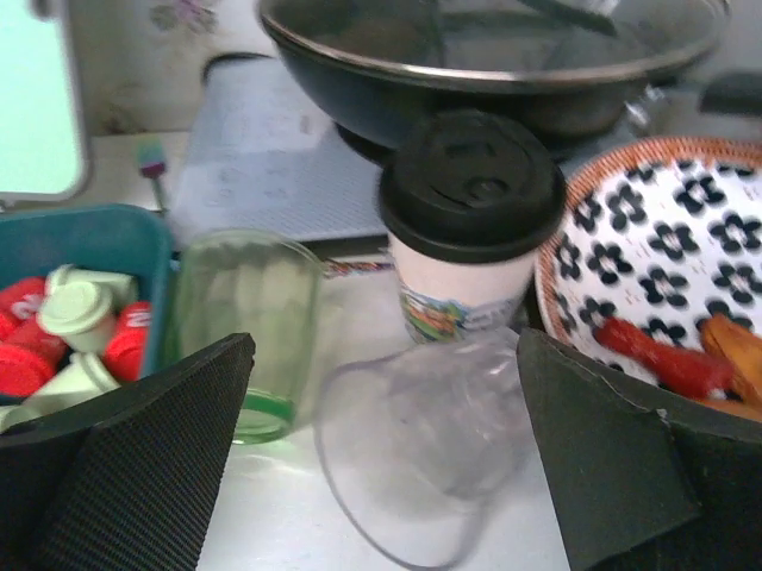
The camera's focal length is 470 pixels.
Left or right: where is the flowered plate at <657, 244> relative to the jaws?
My answer: right.
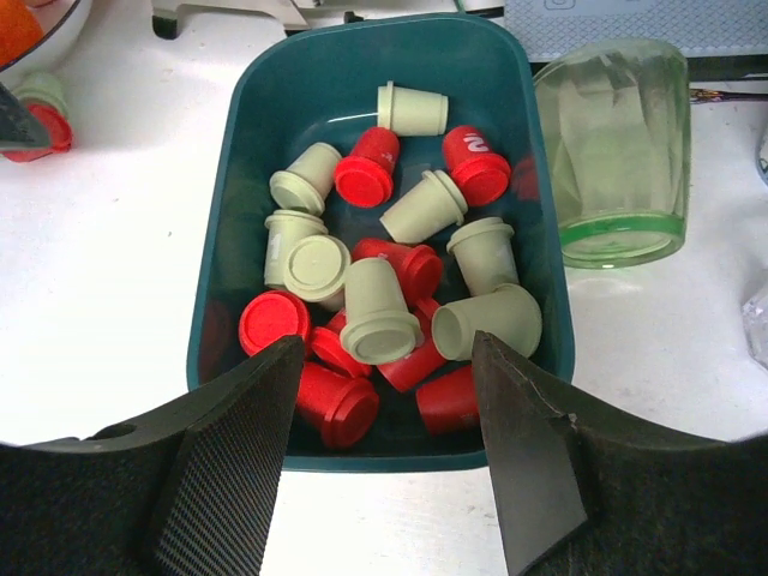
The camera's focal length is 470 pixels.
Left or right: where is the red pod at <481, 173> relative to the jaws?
My answer: right.
